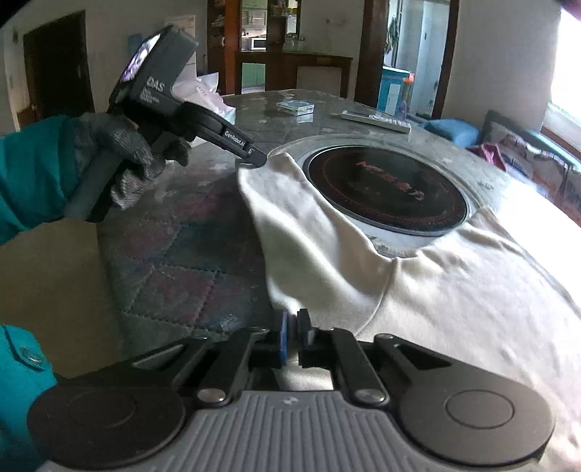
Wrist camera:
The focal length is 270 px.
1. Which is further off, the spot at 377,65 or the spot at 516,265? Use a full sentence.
Comparing the spot at 377,65 with the spot at 516,265, the object at greater depth is the spot at 377,65.
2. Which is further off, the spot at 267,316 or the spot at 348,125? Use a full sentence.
Comparing the spot at 267,316 with the spot at 348,125, the object at greater depth is the spot at 348,125.
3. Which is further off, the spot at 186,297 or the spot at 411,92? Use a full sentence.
Comparing the spot at 186,297 with the spot at 411,92, the object at greater depth is the spot at 411,92.
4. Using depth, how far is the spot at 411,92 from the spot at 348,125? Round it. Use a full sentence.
Going straight from the spot at 411,92 to the spot at 348,125 covers 3.42 m.
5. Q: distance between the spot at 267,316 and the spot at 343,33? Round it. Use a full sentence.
The vector from the spot at 267,316 to the spot at 343,33 has a length of 2.54 m.
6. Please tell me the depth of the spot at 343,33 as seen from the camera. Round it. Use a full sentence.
The camera is separated from the spot at 343,33 by 1.73 m.
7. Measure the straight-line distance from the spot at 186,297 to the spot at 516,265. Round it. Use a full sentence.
A straight line from the spot at 186,297 to the spot at 516,265 would be 0.33 m long.
